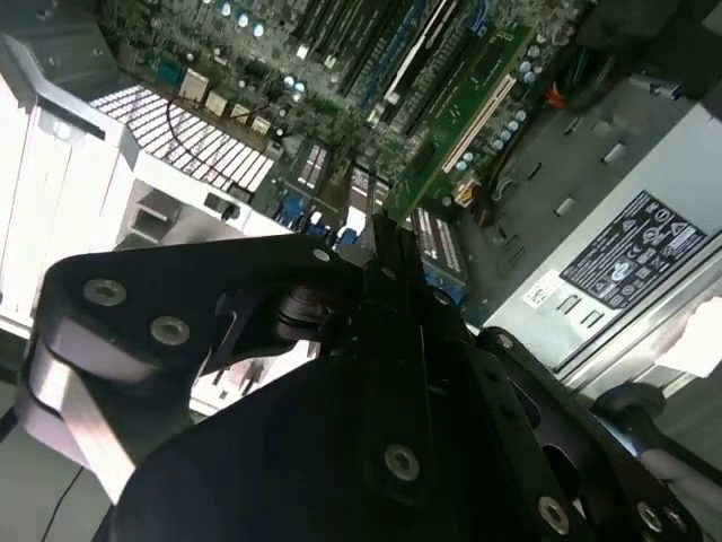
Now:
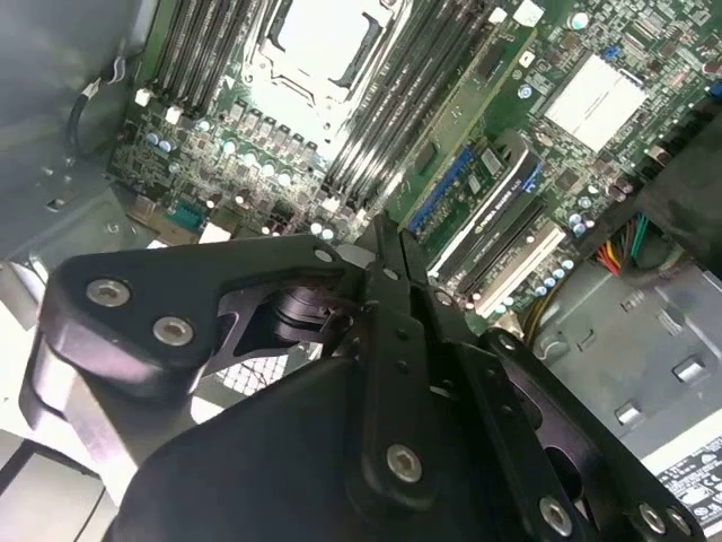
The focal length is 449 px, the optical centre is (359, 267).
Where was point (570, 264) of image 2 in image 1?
[523, 115]
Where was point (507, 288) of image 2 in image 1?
[465, 140]
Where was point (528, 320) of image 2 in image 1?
[487, 176]
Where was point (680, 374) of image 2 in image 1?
[607, 157]
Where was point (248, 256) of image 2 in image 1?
on the gripper
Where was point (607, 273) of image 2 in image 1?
[554, 113]
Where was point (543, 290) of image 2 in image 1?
[499, 144]
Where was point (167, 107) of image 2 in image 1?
out of view
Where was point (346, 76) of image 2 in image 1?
out of view
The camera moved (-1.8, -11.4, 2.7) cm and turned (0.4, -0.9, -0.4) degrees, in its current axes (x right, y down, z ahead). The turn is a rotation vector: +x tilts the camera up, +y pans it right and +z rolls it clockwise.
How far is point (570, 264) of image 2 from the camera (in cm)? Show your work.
In image 1: (523, 115)
Lens distortion: small
Without the rotation = (523, 115) rotated by (-0.4, 0.9, 0.4) degrees = (532, 119)
Shift in y = 119 - 264 = -145 px
Pixels from centre = 119 - 267 = -148 px
Depth = (focal length · move down - pixels from centre · move ahead) / shift = (449 · (-11.4) - (-148) · 2.7) / (-145) = (-5118.6 - (-399.6)) / (-145) = -4719 / (-145) = 32.5 cm
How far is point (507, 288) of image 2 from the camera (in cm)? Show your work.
In image 1: (465, 140)
Lens distortion: small
Without the rotation = (465, 140) rotated by (-0.4, 0.9, 0.4) degrees = (473, 144)
Shift in y = 144 - 288 = -144 px
Pixels from centre = 144 - 267 = -123 px
Depth = (focal length · move down - pixels from centre · move ahead) / shift = (449 · (-11.4) - (-123) · 2.7) / (-144) = (-5118.6 - (-332.1)) / (-144) = -4786.5 / (-144) = 33.2 cm
